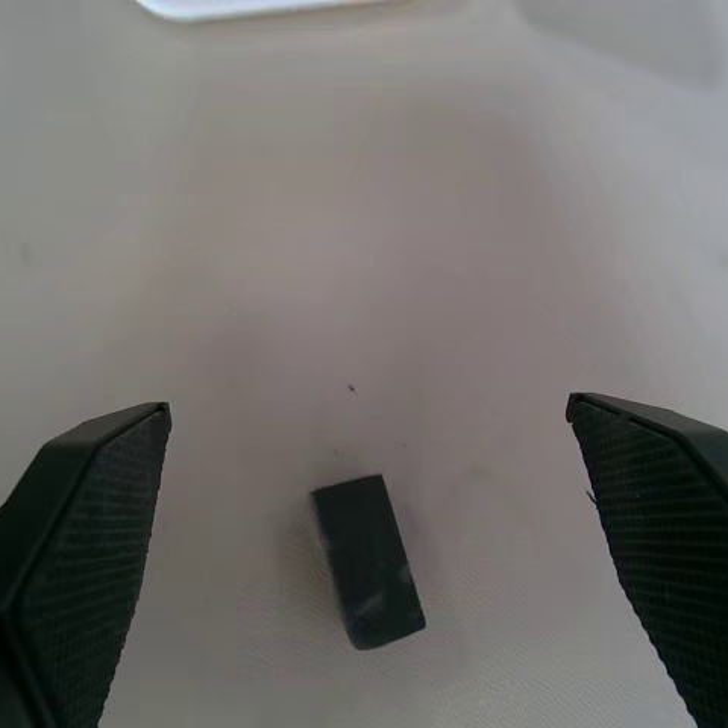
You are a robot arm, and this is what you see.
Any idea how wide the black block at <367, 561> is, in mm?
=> It's about 15 millimetres across.
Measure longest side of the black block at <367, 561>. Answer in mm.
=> That's around 30 millimetres.
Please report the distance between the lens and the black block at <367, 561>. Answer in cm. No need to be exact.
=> Its depth is about 11 centimetres.
